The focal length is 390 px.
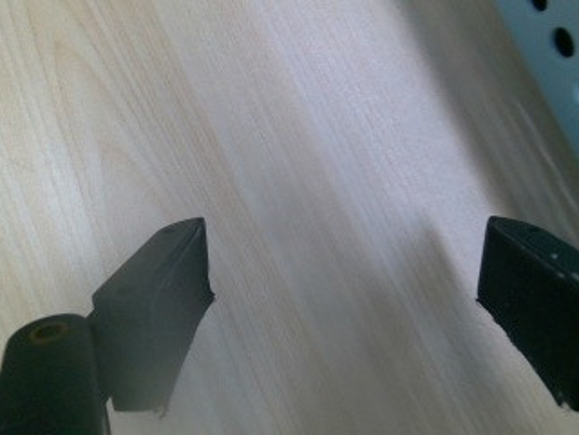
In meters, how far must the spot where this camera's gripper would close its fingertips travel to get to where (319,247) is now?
0.020

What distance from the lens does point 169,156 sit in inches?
5.48

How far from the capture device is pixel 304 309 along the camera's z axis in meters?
0.131

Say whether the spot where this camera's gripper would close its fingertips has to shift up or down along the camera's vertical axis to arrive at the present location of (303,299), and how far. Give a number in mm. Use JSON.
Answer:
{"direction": "down", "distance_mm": 21}

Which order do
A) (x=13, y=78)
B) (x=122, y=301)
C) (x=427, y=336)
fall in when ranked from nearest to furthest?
(x=122, y=301) → (x=427, y=336) → (x=13, y=78)

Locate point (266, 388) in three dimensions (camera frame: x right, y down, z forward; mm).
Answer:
(-7, 57, 131)

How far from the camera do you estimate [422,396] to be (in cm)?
12.4

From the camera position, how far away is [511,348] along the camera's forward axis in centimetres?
12.1

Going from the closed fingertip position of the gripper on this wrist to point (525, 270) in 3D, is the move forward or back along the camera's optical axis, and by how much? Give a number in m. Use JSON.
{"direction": "back", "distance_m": 0.035}

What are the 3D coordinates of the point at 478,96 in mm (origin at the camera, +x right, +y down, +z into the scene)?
(62, -40, 126)

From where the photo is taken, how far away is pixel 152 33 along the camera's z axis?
0.467 feet

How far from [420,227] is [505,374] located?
2.10 inches

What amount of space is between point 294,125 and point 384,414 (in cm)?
9.9

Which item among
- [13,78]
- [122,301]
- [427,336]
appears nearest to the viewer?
[122,301]

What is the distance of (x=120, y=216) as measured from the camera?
5.53 inches

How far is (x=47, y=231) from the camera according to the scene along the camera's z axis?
143mm

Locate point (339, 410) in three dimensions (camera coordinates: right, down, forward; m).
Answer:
(0.016, 0.063, 0.127)

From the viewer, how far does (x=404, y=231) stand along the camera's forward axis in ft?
0.418

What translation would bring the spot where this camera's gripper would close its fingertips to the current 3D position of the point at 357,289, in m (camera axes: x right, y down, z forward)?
(0.008, 0.017, 0.017)

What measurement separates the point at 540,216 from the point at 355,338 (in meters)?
0.071

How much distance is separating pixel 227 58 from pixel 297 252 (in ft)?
0.236

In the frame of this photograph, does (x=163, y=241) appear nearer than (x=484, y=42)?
Yes

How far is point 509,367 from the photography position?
0.121 metres

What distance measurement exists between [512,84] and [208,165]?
0.105m

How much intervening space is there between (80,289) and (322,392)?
91mm

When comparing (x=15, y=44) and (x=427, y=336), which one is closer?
(x=427, y=336)

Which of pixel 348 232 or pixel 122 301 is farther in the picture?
pixel 348 232
